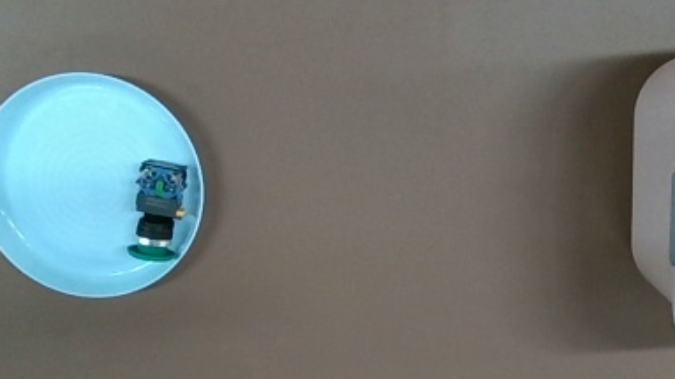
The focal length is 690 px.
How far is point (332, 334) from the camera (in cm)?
59.9
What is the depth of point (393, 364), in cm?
60.7
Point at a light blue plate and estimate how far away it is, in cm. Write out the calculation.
Location: (66, 143)
Edges: (88, 73), (88, 297)
Span in the image = 297 - 73 = 224 px
Real span ≈ 18.4 cm
Distance from the camera = focal length · real span / span in the image = 690 · 18.4 / 224 = 56.7 cm
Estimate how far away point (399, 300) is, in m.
0.593
